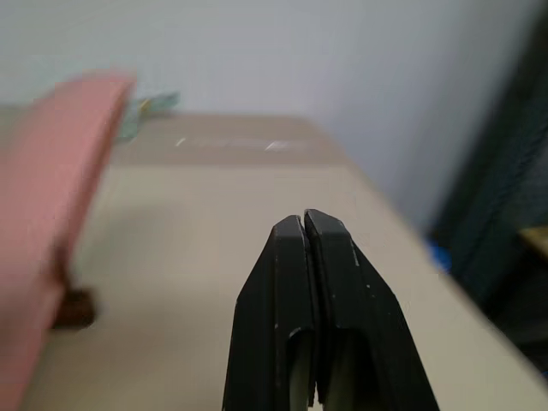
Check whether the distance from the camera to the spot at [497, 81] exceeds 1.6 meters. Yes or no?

no

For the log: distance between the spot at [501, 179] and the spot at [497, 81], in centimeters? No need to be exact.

about 24 centimeters

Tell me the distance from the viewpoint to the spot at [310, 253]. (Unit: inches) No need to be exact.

about 3 inches

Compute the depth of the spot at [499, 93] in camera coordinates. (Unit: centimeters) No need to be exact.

about 83 centimeters

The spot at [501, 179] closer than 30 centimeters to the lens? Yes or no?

no

